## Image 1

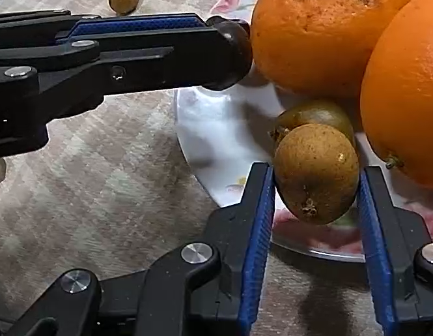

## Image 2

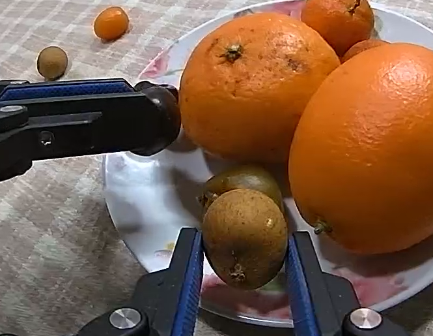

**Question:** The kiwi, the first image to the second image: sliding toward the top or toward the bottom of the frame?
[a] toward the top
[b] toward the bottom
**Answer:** [b]

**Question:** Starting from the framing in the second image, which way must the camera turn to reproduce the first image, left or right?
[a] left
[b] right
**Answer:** [a]

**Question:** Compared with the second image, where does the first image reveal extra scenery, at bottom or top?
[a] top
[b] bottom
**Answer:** [b]

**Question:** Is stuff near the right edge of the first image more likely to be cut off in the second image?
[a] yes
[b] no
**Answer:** [b]

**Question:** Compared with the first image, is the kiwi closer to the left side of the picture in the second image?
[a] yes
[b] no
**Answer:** [a]

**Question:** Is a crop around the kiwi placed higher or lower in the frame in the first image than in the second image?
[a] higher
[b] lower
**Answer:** [a]

